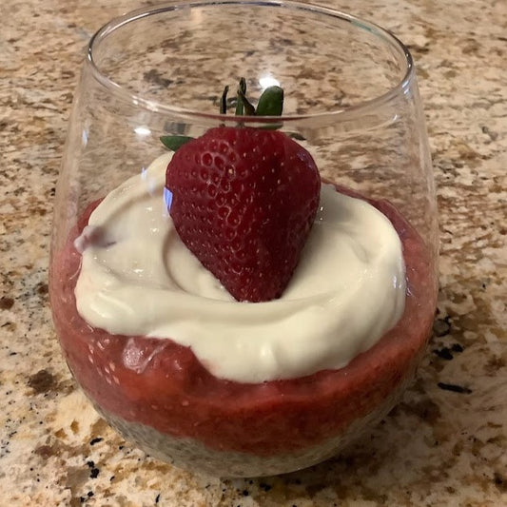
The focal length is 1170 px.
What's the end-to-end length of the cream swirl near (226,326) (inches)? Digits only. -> 3.0
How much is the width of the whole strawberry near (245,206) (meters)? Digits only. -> 0.035
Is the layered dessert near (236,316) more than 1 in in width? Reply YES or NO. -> YES
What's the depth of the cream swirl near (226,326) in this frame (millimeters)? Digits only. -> 267
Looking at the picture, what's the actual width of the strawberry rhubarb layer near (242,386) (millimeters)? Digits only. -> 83
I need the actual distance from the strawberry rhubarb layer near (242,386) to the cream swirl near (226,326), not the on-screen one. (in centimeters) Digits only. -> 1.4
